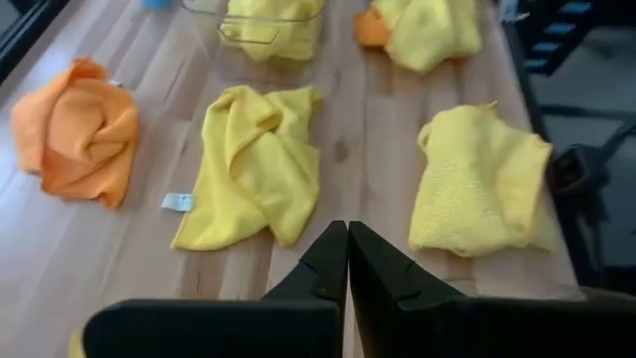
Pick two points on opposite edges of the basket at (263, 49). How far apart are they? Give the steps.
Real size ≈ 18.5 cm
Edge pixels: (202, 43), (320, 43)
Size in pixels = 320 − 202 = 118 px
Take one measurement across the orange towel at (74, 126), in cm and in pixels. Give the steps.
Real size ≈ 16.5 cm
Edge pixels: (59, 195), (89, 60)
Size in pixels = √((89 − 59)² + (195 − 60)²) = 138 px
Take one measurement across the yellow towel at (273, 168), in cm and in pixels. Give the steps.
Real size ≈ 13.4 cm
Edge pixels: (201, 167), (318, 170)
Size in pixels = √((318 − 201)² + (170 − 167)²) = 117 px
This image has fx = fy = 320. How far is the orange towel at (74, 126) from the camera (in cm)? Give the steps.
Depth = focal length × real size ÷ size in pixels = 320 × 16.5 ÷ 138 = 38.3 cm
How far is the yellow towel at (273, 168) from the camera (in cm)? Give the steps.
Depth = focal length × real size ÷ size in pixels = 320 × 13.4 ÷ 117 = 36.6 cm
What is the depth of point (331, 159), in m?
0.398
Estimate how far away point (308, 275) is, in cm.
6.8
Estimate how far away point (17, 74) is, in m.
0.452
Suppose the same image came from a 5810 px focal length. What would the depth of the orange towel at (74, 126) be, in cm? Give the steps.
Depth = focal length × real size ÷ size in pixels = 5810 × 16.5 ÷ 138 = 694.7 cm
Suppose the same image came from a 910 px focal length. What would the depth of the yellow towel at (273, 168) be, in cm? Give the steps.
Depth = focal length × real size ÷ size in pixels = 910 × 13.4 ÷ 117 = 104.2 cm
